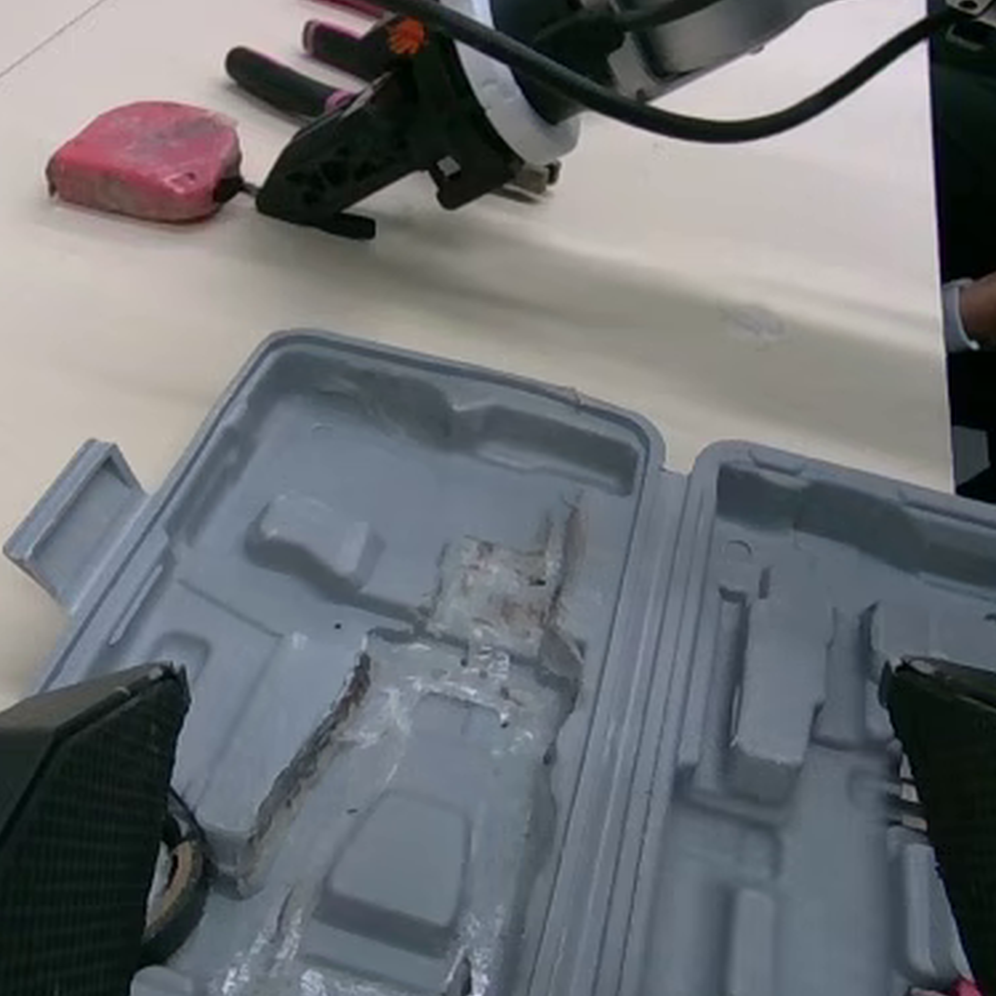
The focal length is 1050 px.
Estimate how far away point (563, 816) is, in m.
0.225
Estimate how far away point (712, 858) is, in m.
0.223
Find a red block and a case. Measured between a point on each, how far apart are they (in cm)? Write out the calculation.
Red block: at (155, 161), depth ≈ 37.2 cm
Case: at (541, 760), depth ≈ 24.1 cm
Offset across the image ≈ 23.3 cm
Depth offset = 37.2 - 24.1 = 13.1 cm
Distance = √(offset across the image² + depth offset²) = √(23.3² + 13.1²) = 26.7 cm
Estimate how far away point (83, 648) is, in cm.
23.2
